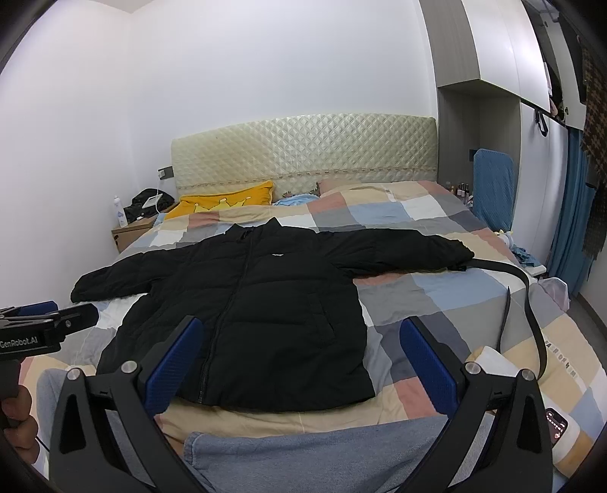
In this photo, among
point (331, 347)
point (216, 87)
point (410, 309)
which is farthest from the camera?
point (216, 87)

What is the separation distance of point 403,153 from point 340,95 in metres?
0.536

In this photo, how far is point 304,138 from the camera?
50.14 inches

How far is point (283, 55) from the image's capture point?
3.607 ft

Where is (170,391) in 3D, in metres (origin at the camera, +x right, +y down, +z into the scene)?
(-0.052, 0.056, 0.070)

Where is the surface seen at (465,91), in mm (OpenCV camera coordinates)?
(1033, -997, 926)

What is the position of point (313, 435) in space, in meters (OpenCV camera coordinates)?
(0.018, 0.256, 0.247)

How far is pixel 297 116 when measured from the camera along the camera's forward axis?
4.022 feet

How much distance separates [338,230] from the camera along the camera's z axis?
91.9 centimetres

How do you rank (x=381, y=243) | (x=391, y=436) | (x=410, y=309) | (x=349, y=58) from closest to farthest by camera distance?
(x=391, y=436) < (x=410, y=309) < (x=381, y=243) < (x=349, y=58)

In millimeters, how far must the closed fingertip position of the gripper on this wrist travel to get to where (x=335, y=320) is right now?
338

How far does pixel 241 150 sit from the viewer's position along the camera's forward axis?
131.2 cm

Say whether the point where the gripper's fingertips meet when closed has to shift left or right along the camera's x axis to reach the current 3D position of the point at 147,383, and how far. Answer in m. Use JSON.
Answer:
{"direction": "left", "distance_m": 0.055}

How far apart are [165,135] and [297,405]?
179.9 cm

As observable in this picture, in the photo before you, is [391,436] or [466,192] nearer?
[391,436]

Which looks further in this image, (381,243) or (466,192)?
(466,192)

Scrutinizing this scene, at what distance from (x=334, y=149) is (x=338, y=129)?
0.128 m

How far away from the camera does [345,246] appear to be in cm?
69.6

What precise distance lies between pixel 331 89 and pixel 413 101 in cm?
55.1

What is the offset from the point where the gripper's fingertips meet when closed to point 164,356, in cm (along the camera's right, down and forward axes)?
(-5.5, 0.6, -5.5)

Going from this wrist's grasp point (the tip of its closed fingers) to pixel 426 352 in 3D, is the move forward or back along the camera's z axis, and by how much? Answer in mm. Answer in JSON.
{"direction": "back", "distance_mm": 47}

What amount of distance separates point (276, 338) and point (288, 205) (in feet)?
3.001

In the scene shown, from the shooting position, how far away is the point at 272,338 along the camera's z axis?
1.281 ft

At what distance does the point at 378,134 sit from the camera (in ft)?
3.982

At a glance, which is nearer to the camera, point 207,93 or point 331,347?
point 331,347

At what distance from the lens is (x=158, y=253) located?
0.733 metres

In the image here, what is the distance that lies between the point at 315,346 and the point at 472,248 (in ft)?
2.297
